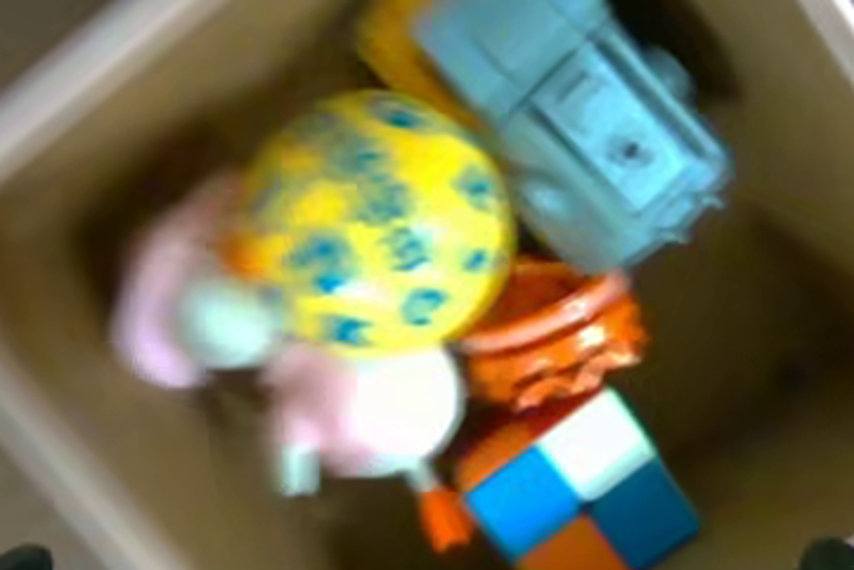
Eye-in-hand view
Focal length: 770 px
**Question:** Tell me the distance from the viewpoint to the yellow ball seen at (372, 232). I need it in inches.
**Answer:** Approx. 6.7 in.

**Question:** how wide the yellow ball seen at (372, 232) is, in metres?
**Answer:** Approx. 0.059 m.

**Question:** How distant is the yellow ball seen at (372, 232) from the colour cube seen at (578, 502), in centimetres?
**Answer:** Approx. 9.8 cm.

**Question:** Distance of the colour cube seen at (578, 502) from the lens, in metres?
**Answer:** Approx. 0.214 m.

